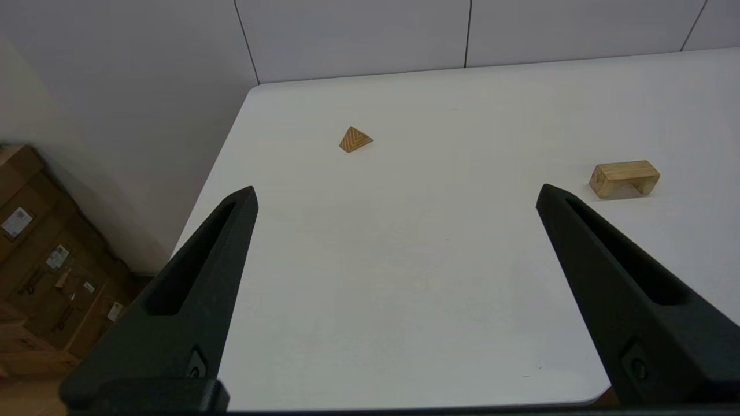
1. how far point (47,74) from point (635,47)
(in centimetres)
roughly 112.5 centimetres
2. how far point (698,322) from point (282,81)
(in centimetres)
roughly 74.7 centimetres
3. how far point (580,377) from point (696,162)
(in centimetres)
roughly 36.8 centimetres
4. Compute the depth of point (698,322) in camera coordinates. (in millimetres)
Depth: 71 millimetres.
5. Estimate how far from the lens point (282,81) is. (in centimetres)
Somewhere near 72.1 centimetres.
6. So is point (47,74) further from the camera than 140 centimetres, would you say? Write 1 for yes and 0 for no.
0
